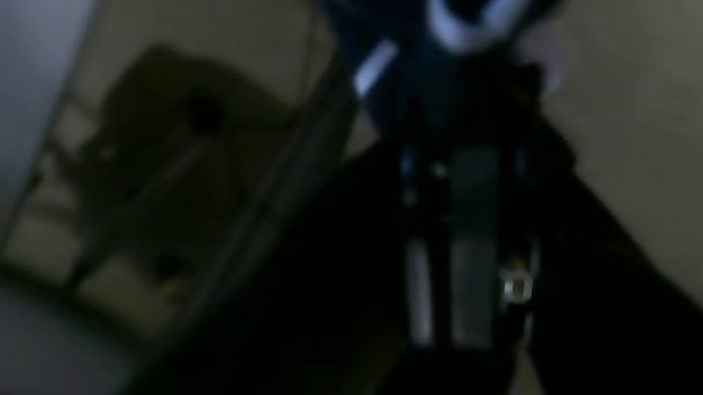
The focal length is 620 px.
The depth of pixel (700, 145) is ninety-eight centimetres.
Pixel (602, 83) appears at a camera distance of ninety-seven centimetres.
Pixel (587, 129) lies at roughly one hundred five centimetres from the camera.
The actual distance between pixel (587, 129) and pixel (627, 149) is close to eight centimetres.
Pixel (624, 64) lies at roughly ninety-three centimetres from the camera.
